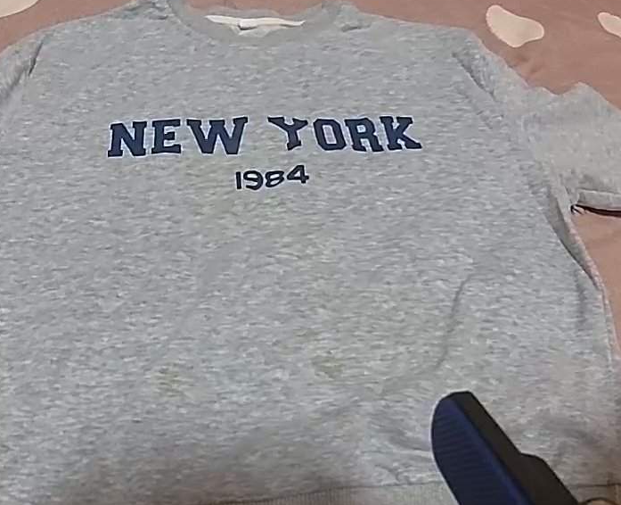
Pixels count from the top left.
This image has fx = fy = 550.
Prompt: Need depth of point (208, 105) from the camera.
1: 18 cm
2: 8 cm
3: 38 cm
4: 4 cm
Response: 3

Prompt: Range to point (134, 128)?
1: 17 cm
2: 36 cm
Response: 2

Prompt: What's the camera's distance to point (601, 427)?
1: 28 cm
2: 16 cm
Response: 1

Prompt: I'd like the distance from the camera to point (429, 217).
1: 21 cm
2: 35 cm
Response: 2

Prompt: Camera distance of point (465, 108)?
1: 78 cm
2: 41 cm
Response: 2

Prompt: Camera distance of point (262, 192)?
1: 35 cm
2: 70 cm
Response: 1

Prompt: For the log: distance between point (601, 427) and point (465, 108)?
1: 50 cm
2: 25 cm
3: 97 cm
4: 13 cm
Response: 2

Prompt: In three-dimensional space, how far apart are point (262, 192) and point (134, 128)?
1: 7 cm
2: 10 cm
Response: 2

